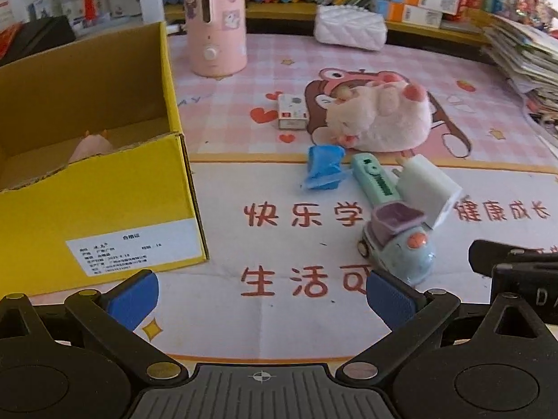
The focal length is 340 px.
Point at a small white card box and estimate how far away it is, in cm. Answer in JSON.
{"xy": [292, 112], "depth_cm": 35.9}
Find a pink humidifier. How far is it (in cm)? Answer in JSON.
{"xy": [215, 18], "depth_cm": 38.7}
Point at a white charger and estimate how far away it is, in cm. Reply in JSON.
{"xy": [429, 189], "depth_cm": 24.9}
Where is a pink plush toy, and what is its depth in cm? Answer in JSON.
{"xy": [381, 119], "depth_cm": 29.5}
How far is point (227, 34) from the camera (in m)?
0.411
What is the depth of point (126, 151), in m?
0.158
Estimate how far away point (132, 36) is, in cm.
29.8
